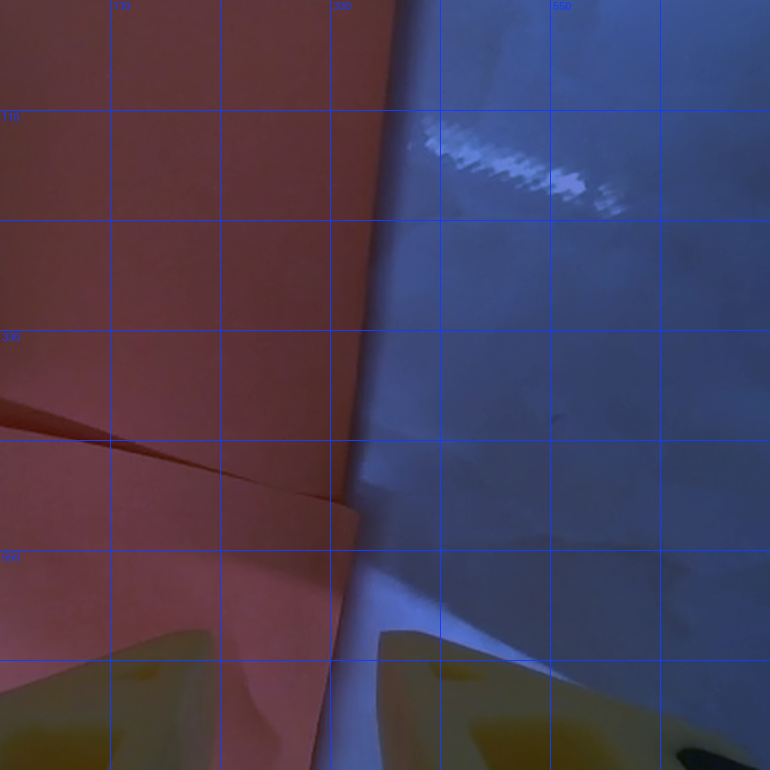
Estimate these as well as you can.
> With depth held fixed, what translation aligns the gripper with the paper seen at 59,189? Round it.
3 cm left / 5 cm up
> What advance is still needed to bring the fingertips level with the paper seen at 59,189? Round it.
Around 4 cm
